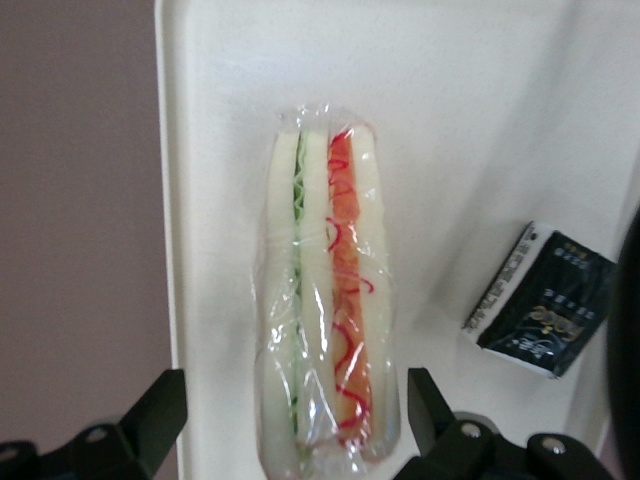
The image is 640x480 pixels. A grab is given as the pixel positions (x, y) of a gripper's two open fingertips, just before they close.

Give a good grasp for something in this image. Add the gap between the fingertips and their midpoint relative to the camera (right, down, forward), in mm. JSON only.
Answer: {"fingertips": [[486, 353], [570, 224]], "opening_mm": 86, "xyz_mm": [113, 29, 214]}

